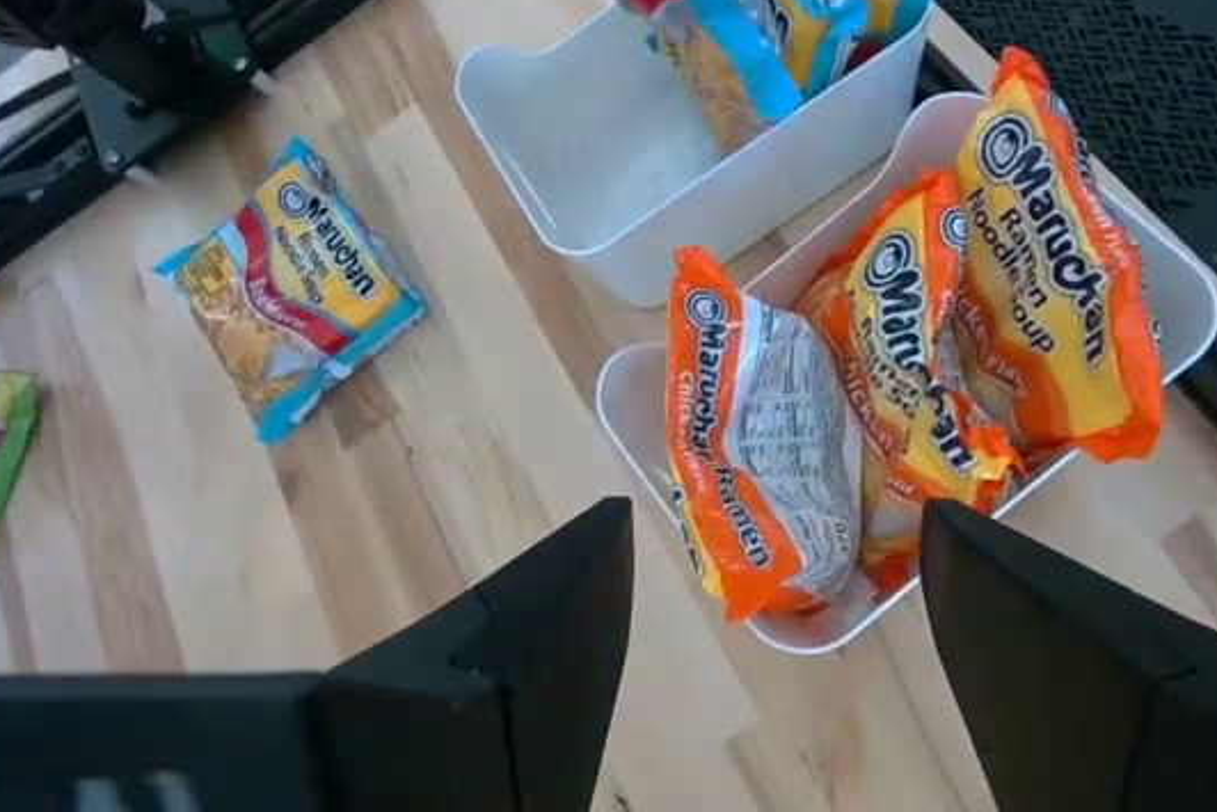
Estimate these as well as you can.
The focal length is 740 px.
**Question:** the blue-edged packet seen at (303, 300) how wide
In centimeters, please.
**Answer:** roughly 10.9 cm

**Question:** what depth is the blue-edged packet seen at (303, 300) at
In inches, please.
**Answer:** Maybe 15.8 in.

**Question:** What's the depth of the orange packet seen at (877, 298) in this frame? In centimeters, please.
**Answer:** It's roughly 25.8 cm from the lens.

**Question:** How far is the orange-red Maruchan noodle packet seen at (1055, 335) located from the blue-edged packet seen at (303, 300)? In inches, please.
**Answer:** It's about 14.8 in.

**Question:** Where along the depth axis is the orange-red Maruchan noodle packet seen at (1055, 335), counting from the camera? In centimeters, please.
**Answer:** Close to 25.1 cm.

